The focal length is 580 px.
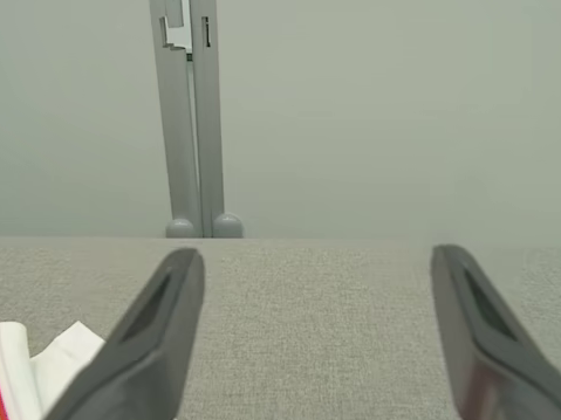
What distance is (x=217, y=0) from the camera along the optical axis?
0.632 m

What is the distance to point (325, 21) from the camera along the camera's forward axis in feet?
2.096

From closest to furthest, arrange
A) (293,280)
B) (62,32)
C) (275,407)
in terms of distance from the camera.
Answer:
(275,407) → (293,280) → (62,32)

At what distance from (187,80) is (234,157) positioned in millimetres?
107

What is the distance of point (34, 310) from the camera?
35.6 centimetres

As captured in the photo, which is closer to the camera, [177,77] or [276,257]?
[276,257]

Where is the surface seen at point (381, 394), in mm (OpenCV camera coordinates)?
(53, 96, 298)

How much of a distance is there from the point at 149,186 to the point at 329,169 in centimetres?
22.3

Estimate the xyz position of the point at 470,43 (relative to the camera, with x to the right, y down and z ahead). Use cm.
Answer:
(21.0, -18.3, 63.1)

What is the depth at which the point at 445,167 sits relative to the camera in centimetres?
70.1

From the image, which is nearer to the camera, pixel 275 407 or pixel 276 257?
pixel 275 407

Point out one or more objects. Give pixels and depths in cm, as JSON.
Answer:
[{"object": "grey post", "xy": [185, 33], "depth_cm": 64.3}]

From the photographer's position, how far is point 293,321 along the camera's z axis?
353 mm

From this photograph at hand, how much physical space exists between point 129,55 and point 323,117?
231mm

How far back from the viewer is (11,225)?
73.1cm

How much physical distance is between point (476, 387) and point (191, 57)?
0.617 metres

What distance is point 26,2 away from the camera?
2.030ft

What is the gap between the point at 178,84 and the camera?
665mm
